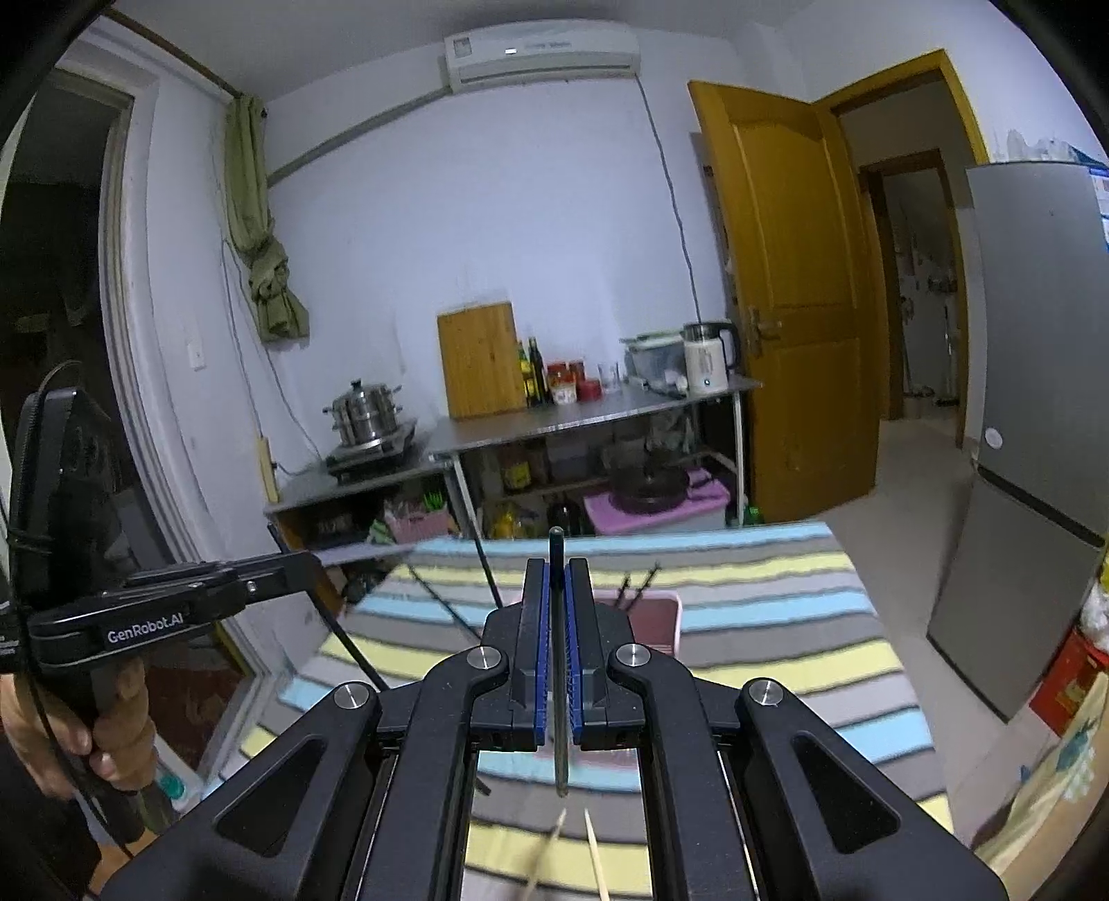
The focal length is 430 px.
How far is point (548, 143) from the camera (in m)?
1.42
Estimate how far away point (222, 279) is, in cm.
113.1
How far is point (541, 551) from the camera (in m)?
0.71
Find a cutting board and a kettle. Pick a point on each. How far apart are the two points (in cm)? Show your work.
Cutting board: pixel (483, 376), depth ≈ 166.1 cm
Kettle: pixel (706, 361), depth ≈ 134.3 cm
Difference across the image ≈ 79.3 cm
Depth difference = 166.1 - 134.3 = 31.8 cm
Distance = √(difference across the image² + depth difference²) = √(79.3² + 31.8²) = 85.4 cm
